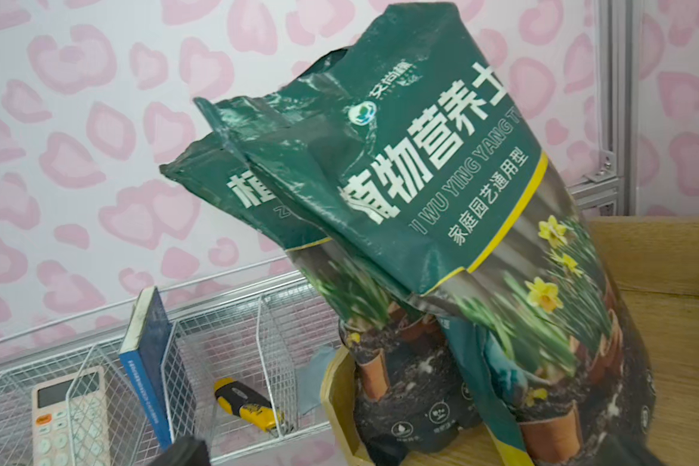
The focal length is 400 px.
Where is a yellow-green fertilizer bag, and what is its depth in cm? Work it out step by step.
Position in the image: (403, 150)
Edge pixels: (330, 65), (647, 429)
Size in pixels = √((647 − 330)² + (429 − 65)²) = 483 px
True size ≈ 29.9 cm
Distance = focal length × true size ÷ size in pixels = 400 × 29.9 ÷ 483 = 24.8 cm
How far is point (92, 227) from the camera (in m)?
0.503
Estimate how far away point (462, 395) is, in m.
0.304
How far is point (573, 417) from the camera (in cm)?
21.4
